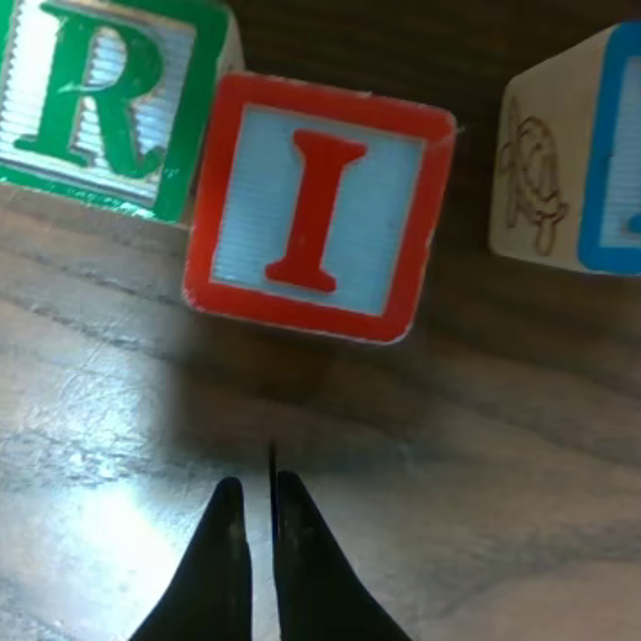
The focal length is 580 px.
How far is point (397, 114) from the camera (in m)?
0.070
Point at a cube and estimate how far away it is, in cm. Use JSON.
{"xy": [98, 72], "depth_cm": 7.1}
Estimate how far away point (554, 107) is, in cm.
7.8
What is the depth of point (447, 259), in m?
0.103
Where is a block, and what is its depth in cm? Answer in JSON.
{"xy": [324, 177], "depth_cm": 7.2}
